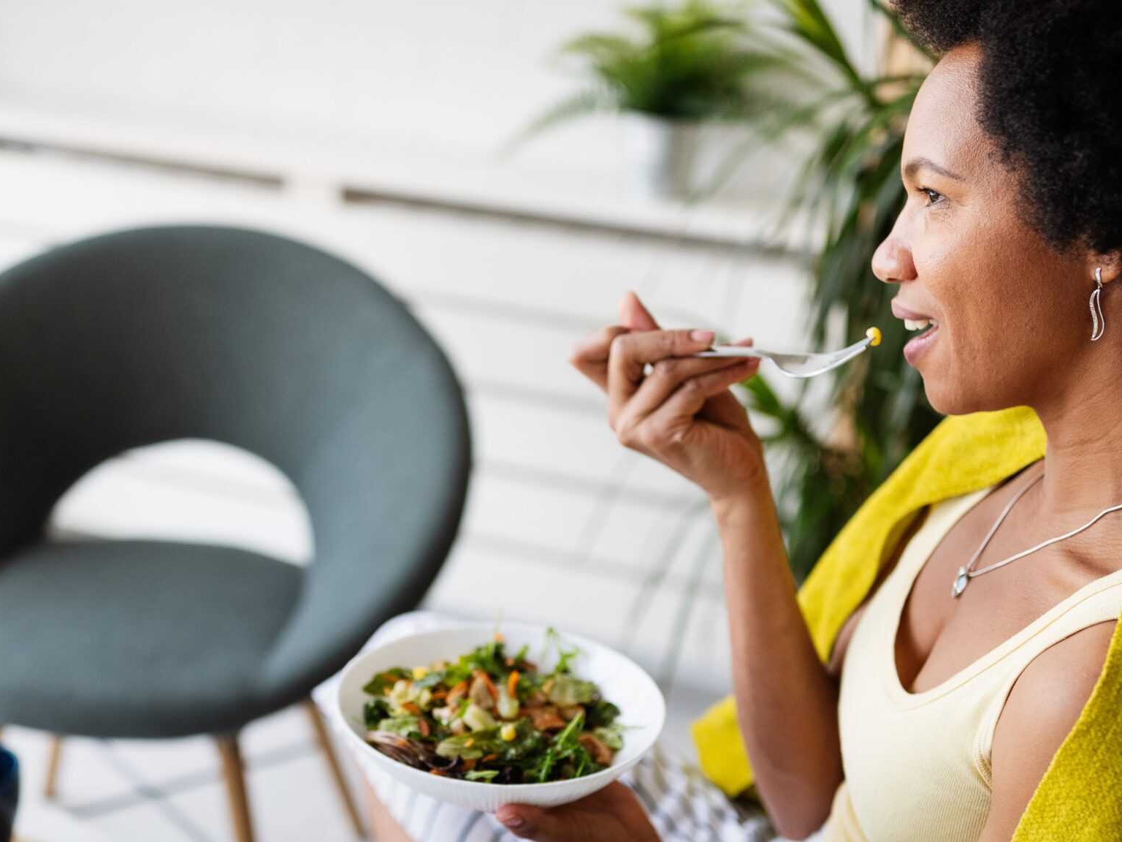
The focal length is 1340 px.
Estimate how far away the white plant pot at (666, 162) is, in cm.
213.3
